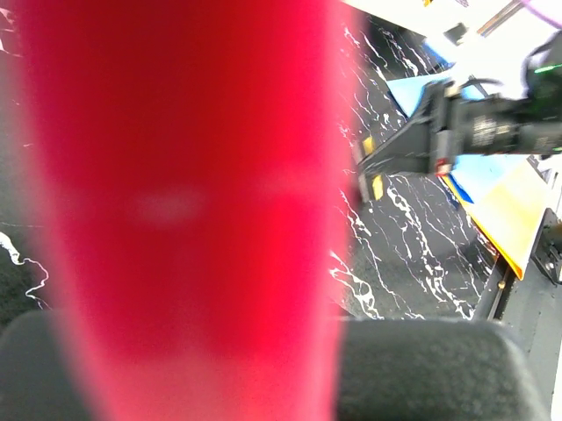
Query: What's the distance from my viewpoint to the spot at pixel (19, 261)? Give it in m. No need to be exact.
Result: Approx. 0.23 m
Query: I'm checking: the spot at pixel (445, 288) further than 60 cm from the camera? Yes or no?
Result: No
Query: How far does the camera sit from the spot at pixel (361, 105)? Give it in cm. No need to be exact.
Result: Approx. 52 cm
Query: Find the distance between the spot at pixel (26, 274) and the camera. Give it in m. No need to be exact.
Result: Approx. 0.22 m
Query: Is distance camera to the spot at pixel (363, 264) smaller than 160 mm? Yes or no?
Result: No
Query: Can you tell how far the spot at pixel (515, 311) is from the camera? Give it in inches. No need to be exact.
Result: Approx. 20 in
